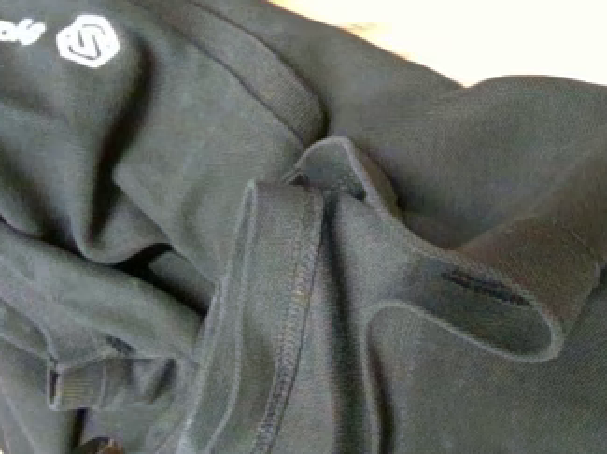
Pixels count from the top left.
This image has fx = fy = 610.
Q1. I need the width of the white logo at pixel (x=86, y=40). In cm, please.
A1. Best guess: 1.7 centimeters.

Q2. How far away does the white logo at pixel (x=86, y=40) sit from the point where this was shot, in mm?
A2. The camera is 197 millimeters from the white logo at pixel (x=86, y=40).

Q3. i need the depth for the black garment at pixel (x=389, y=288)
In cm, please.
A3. The camera is 17.1 centimeters from the black garment at pixel (x=389, y=288).

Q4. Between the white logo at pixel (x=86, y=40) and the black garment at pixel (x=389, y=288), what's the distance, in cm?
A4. Straight line: 13.0 centimeters.

